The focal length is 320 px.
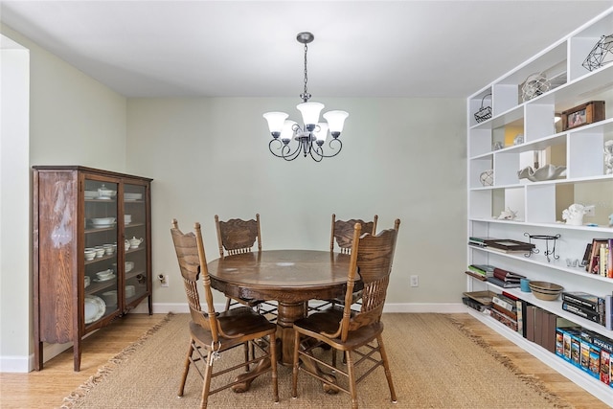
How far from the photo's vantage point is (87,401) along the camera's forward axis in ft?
6.26

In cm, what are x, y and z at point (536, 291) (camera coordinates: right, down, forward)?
(182, 69, 251)

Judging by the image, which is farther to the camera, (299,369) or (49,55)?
(49,55)

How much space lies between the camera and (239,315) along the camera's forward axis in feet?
6.69

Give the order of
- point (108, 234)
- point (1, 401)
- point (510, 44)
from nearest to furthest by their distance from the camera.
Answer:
1. point (1, 401)
2. point (510, 44)
3. point (108, 234)

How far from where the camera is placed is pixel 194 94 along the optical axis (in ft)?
11.0

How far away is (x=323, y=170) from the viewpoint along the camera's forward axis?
346 centimetres

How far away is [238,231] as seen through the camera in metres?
2.92

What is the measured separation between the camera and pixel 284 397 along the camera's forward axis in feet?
6.35

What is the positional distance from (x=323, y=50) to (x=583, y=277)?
2560 mm

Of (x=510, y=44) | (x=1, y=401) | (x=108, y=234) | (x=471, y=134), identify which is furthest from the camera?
(x=471, y=134)

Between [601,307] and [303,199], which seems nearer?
[601,307]

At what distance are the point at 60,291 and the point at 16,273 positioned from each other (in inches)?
12.9

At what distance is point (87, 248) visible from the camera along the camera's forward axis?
8.11 ft

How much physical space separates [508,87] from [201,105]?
308 cm

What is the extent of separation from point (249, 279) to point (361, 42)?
1.77m

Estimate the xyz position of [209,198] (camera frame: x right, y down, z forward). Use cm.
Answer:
(-106, -6, 348)

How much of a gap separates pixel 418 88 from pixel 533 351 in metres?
2.49

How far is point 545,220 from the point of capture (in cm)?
254

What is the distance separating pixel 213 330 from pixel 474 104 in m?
3.38

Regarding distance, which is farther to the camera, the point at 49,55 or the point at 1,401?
the point at 49,55

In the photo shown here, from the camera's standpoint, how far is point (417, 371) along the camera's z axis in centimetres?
224

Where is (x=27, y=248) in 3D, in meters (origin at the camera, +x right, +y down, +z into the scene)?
(-1.99, 0.31, 2.26)
